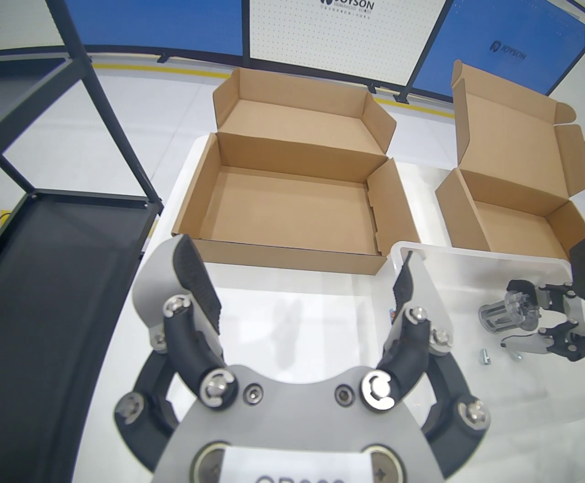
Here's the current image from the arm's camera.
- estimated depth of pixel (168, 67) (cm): 161.7
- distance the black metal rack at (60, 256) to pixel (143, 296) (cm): 61.2
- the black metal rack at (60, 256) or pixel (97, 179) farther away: pixel (97, 179)
